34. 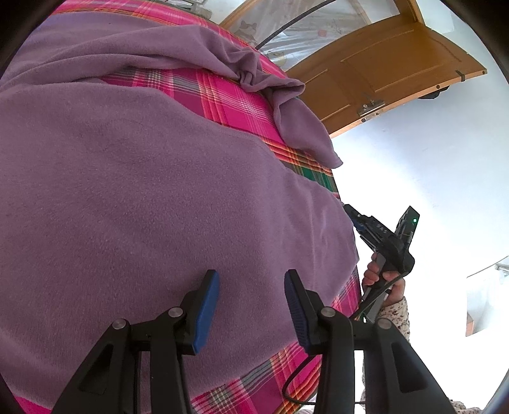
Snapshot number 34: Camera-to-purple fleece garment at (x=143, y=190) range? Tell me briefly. Roughly 4.3 inches from the viewpoint.
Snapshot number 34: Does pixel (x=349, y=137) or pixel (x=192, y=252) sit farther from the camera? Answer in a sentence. Pixel (x=349, y=137), it's more distant.
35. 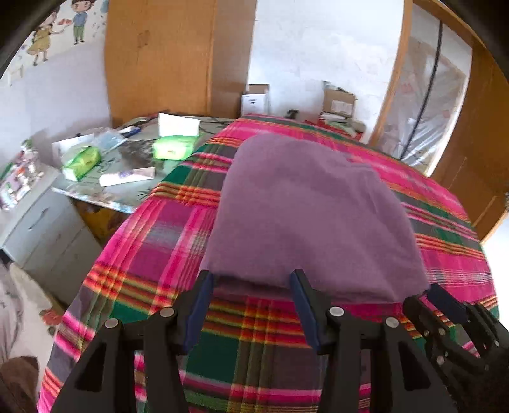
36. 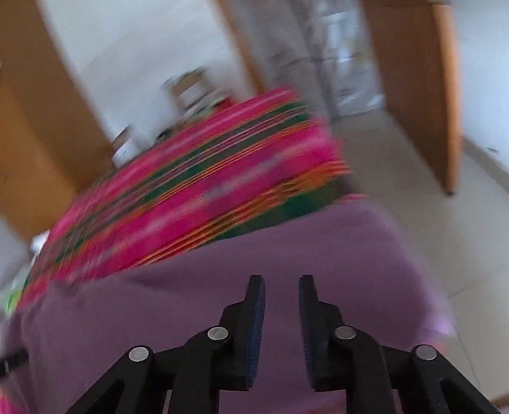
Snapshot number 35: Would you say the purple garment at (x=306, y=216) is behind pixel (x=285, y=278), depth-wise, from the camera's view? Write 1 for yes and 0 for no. 1
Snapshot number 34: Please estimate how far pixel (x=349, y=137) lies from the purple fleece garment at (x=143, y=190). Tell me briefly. About 58.0 inches.
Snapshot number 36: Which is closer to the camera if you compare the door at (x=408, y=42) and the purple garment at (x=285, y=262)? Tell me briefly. Closer: the purple garment
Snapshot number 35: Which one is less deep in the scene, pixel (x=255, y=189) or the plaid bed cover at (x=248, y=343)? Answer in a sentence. Pretty sure it's the plaid bed cover at (x=248, y=343).
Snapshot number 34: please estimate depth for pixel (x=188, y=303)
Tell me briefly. Estimated at 3.5 inches.
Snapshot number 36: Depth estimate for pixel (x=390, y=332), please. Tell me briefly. Somewhere near 5.1 inches.
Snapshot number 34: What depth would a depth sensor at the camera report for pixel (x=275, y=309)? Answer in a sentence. It's about 5.6 inches away.
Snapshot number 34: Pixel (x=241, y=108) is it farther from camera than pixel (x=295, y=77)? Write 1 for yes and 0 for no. 0
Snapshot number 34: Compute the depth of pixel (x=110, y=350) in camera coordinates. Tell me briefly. About 2.0 inches from the camera.
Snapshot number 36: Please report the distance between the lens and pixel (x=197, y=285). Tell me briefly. Estimated at 8.3 inches.
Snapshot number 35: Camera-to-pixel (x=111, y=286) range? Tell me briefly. Somewhere near 5.3 inches.
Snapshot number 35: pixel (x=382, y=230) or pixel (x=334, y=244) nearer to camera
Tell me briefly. pixel (x=334, y=244)
